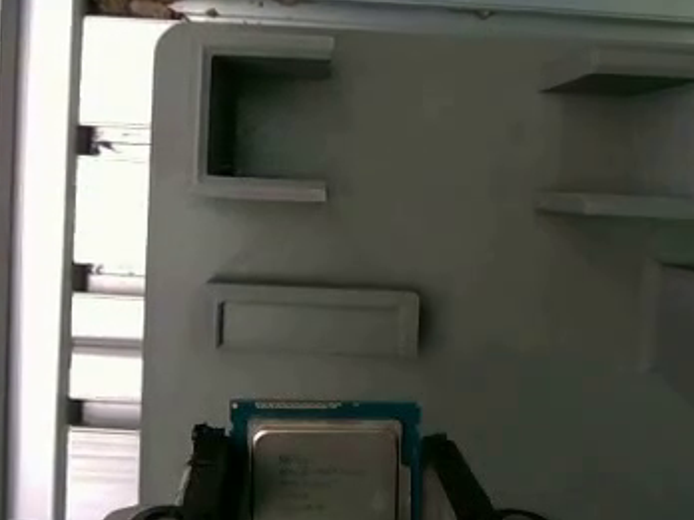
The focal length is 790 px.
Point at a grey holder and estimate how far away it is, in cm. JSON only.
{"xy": [643, 112], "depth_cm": 21.3}
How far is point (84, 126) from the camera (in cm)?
23.0
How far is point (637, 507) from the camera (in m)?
0.227
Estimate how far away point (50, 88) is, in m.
0.227
